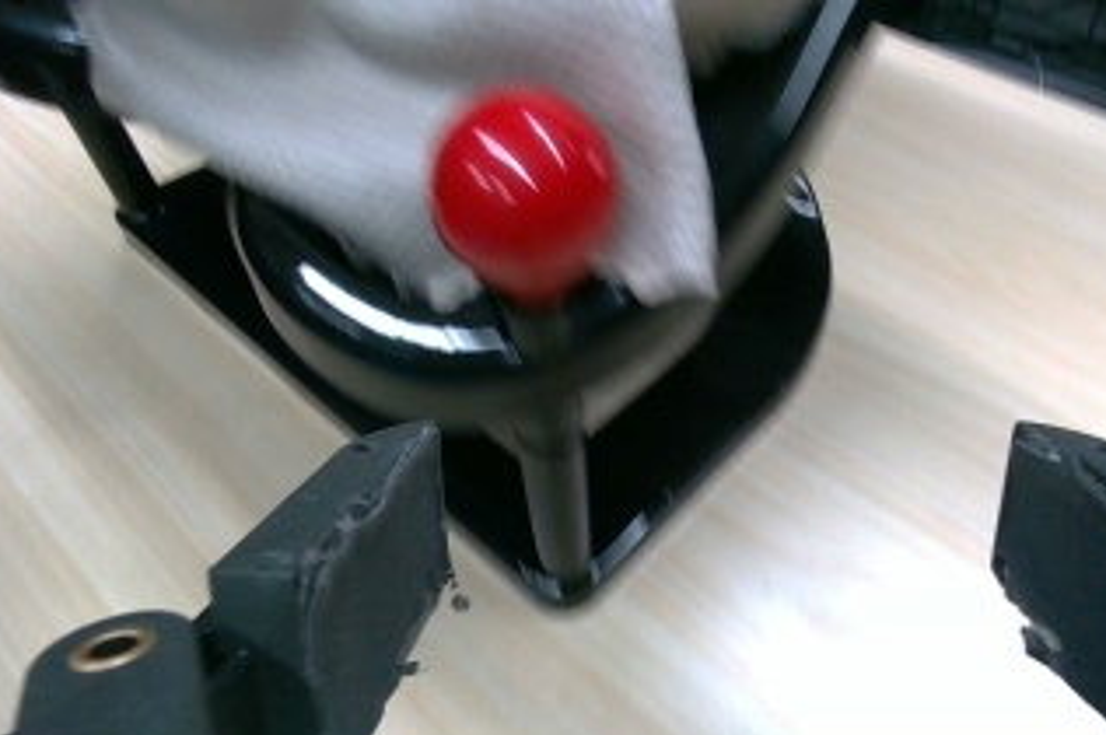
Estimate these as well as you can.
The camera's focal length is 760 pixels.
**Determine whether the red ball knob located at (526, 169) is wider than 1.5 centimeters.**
yes

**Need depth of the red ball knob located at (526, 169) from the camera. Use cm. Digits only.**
11.0

